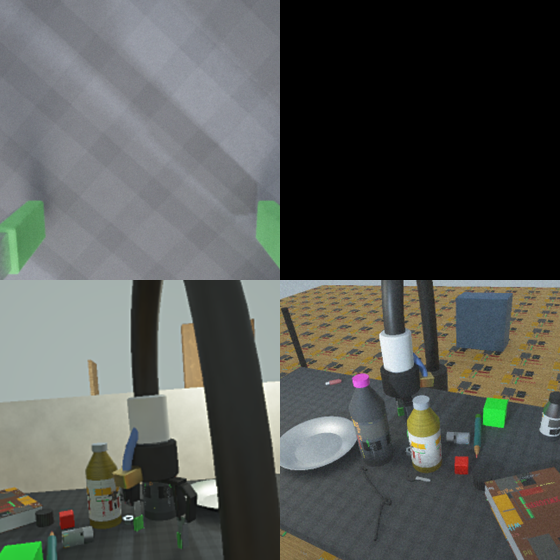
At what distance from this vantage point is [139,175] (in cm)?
11.1

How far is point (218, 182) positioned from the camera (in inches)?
4.33

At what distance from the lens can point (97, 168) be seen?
112 millimetres

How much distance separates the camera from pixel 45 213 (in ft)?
0.383

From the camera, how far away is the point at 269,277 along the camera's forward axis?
117 mm

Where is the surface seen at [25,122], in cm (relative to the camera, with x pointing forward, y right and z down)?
(11.0, -5.0, -0.8)

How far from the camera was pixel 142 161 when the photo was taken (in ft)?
0.361

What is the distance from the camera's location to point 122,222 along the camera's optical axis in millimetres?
116

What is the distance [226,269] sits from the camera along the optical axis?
117 mm

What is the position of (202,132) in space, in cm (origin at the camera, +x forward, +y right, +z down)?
(10.7, 2.7, -0.3)

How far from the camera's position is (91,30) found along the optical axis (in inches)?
4.00
